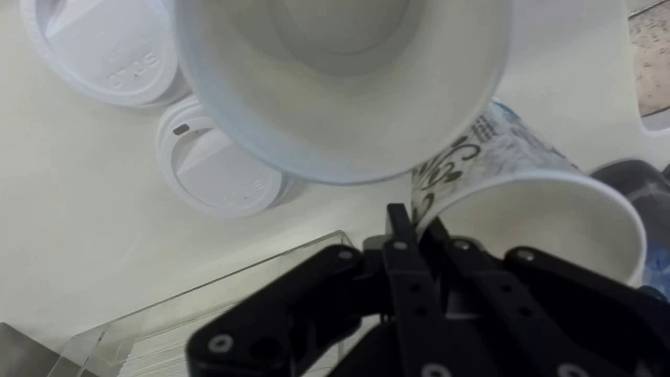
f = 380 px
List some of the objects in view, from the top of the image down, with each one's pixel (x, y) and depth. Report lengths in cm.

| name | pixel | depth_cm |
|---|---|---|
| white plastic cup lid | [117, 52] | 19.7 |
| white paper cup | [367, 104] | 14.9 |
| white plastic cup lid | [208, 172] | 23.8 |
| clear plastic container | [151, 341] | 34.9 |

